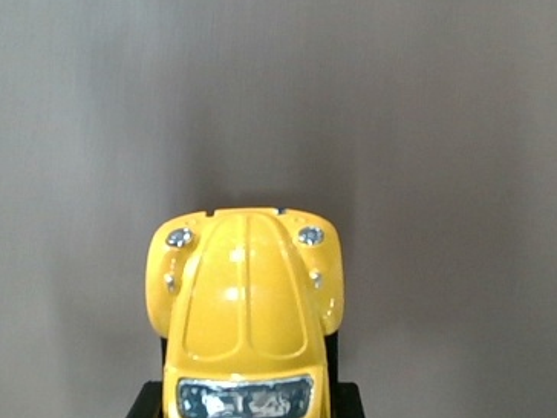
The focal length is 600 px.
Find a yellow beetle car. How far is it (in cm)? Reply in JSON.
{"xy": [242, 280], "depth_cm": 12.9}
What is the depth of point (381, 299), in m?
0.19
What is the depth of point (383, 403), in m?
0.20
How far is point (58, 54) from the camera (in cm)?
17.3
